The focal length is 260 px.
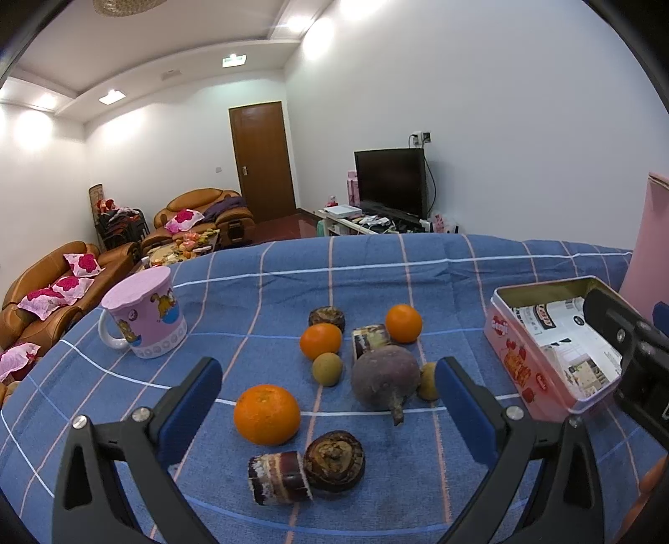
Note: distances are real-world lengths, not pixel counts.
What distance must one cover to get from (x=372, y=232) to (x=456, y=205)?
0.574 meters

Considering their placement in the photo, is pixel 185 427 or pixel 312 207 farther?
pixel 312 207

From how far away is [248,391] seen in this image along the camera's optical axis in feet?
0.540

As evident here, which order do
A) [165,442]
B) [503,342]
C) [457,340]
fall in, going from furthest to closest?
[457,340]
[503,342]
[165,442]

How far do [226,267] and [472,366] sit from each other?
32.3 cm

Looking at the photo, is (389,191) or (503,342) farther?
(389,191)

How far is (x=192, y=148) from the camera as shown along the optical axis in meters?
3.216

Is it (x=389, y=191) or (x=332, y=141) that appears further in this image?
(x=332, y=141)

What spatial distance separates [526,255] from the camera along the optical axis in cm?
26.0

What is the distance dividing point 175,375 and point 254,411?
129mm

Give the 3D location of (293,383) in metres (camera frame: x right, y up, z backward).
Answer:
(-0.029, -0.083, -0.208)

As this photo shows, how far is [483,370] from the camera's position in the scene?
7.32 inches

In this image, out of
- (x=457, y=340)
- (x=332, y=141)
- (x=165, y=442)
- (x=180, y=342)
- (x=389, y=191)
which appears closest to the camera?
(x=165, y=442)

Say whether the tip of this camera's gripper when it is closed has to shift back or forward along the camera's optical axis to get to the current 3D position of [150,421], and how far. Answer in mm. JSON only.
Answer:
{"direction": "back", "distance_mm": 73}

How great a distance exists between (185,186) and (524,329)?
14.250 feet

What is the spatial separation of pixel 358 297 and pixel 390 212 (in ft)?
5.176

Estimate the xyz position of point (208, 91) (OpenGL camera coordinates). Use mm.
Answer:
(-1916, 3149, -2917)

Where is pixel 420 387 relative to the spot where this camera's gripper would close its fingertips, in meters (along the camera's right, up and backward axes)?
(0.070, -0.040, -0.041)

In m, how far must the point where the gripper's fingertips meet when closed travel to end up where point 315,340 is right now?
0.091

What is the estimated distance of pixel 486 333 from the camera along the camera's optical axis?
0.734 ft

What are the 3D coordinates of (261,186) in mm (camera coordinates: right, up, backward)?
(-1102, 1661, -3944)

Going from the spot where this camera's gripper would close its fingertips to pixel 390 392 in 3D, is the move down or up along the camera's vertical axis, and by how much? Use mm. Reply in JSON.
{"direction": "down", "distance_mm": 35}

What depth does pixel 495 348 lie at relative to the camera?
0.665 ft

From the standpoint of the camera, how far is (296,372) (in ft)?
0.718

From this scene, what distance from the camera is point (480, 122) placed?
0.946 metres

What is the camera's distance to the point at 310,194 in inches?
144.67

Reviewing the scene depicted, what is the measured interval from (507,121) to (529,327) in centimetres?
119.7
